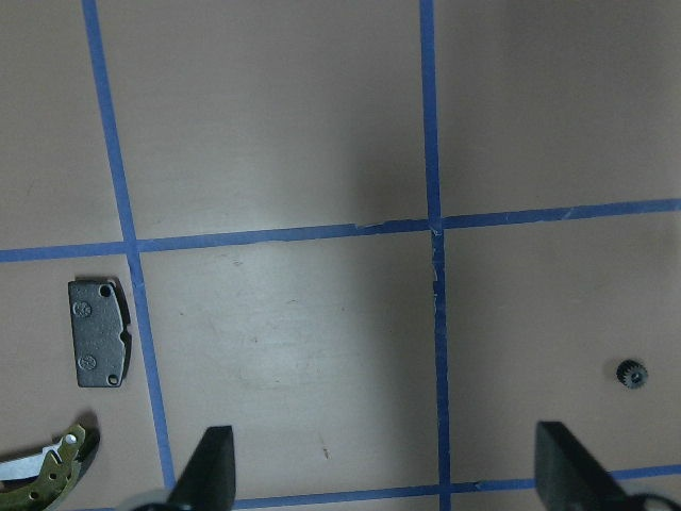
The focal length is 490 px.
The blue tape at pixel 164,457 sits 337mm from the gripper's fingertips.
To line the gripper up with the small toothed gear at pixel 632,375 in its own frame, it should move 227mm right and 69mm down.
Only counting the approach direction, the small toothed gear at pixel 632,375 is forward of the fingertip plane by 247mm.
